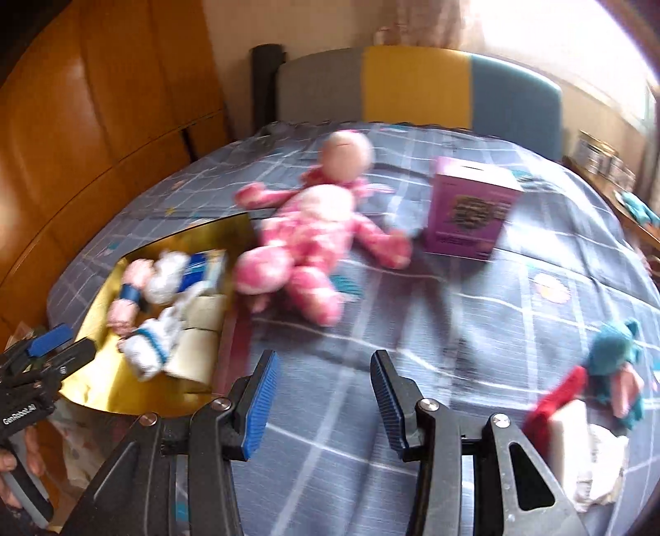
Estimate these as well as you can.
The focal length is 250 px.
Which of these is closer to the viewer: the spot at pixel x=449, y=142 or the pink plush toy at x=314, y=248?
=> the pink plush toy at x=314, y=248
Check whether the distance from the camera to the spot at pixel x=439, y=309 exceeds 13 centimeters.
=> yes
